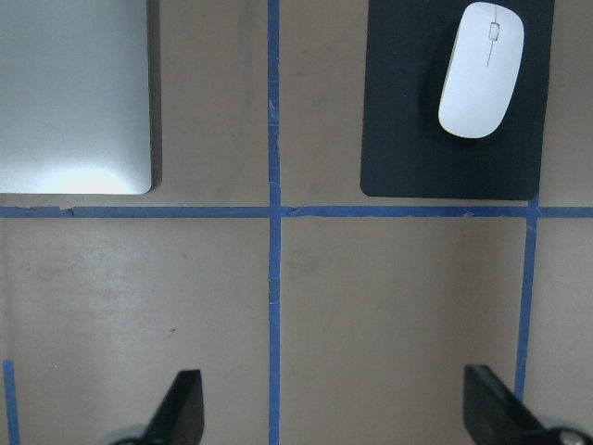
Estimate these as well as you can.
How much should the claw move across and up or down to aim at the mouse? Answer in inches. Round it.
right by 6 inches; up by 7 inches
